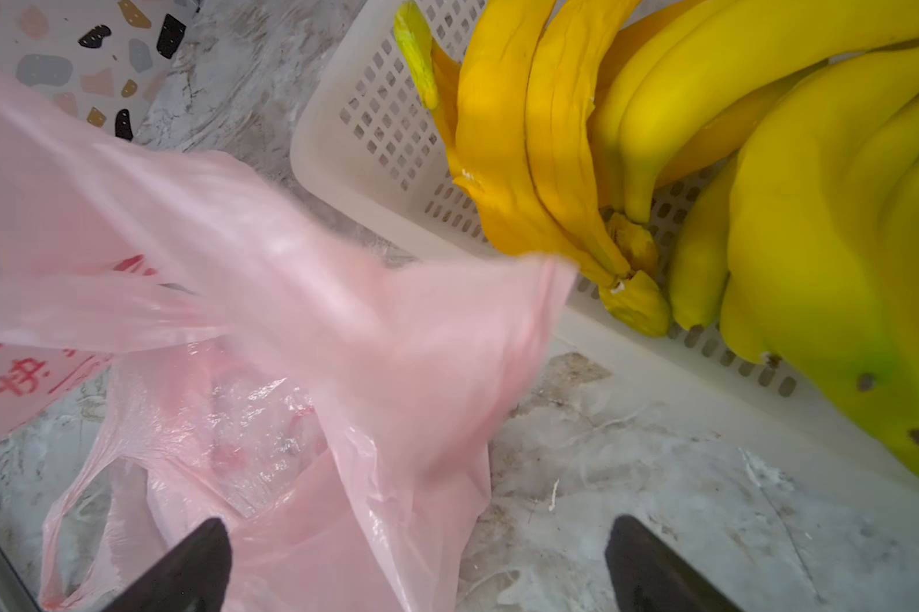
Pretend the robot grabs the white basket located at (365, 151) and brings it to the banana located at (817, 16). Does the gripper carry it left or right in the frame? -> right
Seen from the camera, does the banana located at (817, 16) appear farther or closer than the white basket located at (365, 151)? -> closer
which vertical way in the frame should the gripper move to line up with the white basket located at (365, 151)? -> up
